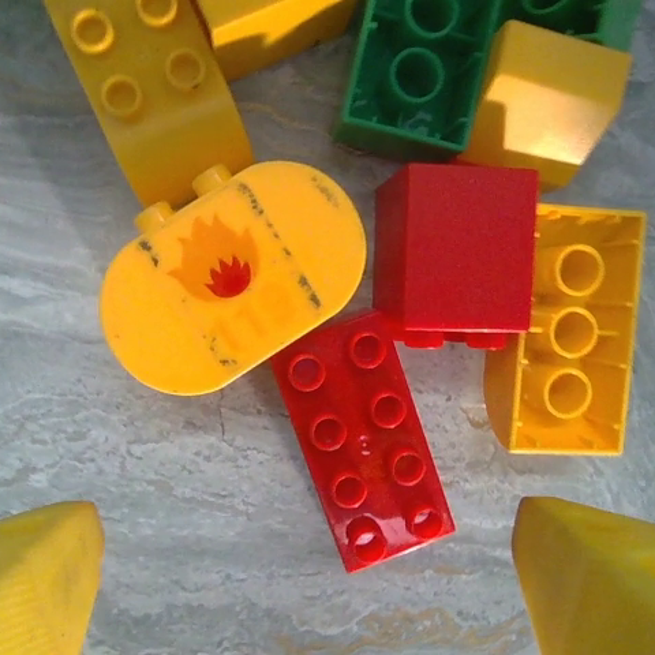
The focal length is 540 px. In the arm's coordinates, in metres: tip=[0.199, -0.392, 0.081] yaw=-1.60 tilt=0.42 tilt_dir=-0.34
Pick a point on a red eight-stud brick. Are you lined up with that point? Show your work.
Red eight-stud brick: at (362, 437)
Spot straight below the gripper: (275, 439)
Error right in the image: about 0.020 m
Error up in the image: about 0.005 m
Image right, in the arm's axes = (cos(yaw), sin(yaw)) = (cos(-1.60), sin(-1.60)) = (-0.029, -1.000)
Image up, in the arm's axes = (-sin(yaw), cos(yaw)) = (1.000, -0.029)
Move = error right * image right + error up * image up = 0.020 * (-0.029, -1.000) + 0.005 * (1.000, -0.029) = (0.004, -0.020) m
New position = tip + move = (0.199, -0.392) + (0.004, -0.020) = (0.203, -0.412) m
Length of the move = sqrt(0.004^2 + (-0.020)^2) = 0.02040 m
Lined up (within 0.02 m)? 0.02040 >= 0.02, so no
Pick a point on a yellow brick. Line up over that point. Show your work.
Yellow brick: at (568, 348)
Spot straight below the gripper: (275, 439)
Error right in the image: about 0.075 m
Error up in the image: about 0.026 m
Image right, in the arm's axes = (cos(yaw), sin(yaw)) = (cos(-1.60), sin(-1.60)) = (-0.029, -1.000)
Image up, in the arm's axes = (-sin(yaw), cos(yaw)) = (1.000, -0.029)
Move = error right * image right + error up * image up = 0.075 * (-0.029, -1.000) + 0.026 * (1.000, -0.029) = (0.024, -0.076) m
New position = tip + move = (0.199, -0.392) + (0.024, -0.076) = (0.223, -0.468) m
Length of the move = sqrt(0.024^2 + (-0.076)^2) = 0.080 m
Lined up to begin with (within 0.02 m)? 0.080 >= 0.02, so no
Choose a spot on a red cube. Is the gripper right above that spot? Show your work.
Red cube: at (457, 253)
Spot straight below the gripper: (275, 439)
Error right in the image: about 0.040 m
Error up in the image: about 0.050 m
Image right, in the arm's axes = (cos(yaw), sin(yaw)) = (cos(-1.60), sin(-1.60)) = (-0.029, -1.000)
Image up, in the arm's axes = (-sin(yaw), cos(yaw)) = (1.000, -0.029)
Move = error right * image right + error up * image up = 0.040 * (-0.029, -1.000) + 0.050 * (1.000, -0.029) = (0.049, -0.041) m
New position = tip + move = (0.199, -0.392) + (0.049, -0.041) = (0.248, -0.433) m
Length of the move = sqrt(0.049^2 + (-0.041)^2) = 0.064 m
Lined up (within 0.02 m)? 0.064 >= 0.02, so no
